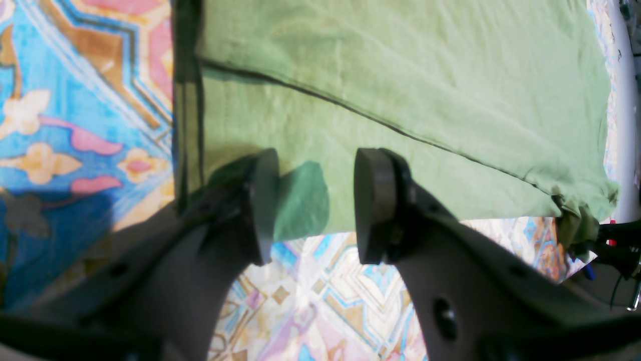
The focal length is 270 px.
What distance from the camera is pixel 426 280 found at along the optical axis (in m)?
0.081

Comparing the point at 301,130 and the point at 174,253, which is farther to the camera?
the point at 301,130

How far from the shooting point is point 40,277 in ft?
0.295

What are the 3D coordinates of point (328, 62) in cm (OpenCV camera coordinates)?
(0.1, -6.5, 14.7)

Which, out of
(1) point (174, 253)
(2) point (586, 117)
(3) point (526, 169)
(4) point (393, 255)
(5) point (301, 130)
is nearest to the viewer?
(1) point (174, 253)

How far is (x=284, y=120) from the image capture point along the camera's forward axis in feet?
0.454

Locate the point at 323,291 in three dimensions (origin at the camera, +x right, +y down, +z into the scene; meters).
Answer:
(-0.002, 0.061, 0.155)

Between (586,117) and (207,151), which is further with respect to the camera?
(586,117)

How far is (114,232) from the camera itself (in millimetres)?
101

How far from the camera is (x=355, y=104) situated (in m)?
0.161

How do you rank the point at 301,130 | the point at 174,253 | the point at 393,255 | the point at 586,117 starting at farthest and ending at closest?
the point at 586,117 > the point at 301,130 > the point at 393,255 > the point at 174,253

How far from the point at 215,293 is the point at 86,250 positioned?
5.3 centimetres

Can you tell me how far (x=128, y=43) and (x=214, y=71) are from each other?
0.031 meters

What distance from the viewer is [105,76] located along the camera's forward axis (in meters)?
0.097

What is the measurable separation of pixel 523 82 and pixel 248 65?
0.294m

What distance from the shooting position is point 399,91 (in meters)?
0.176

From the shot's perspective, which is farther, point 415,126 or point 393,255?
point 415,126

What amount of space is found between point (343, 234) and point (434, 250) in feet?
0.291

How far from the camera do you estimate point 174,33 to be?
10.8cm

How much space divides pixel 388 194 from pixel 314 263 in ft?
0.264

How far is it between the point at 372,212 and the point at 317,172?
6.7cm

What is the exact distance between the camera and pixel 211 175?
0.386 feet

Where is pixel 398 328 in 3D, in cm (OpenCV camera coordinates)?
(5.1, 10.3, 19.2)
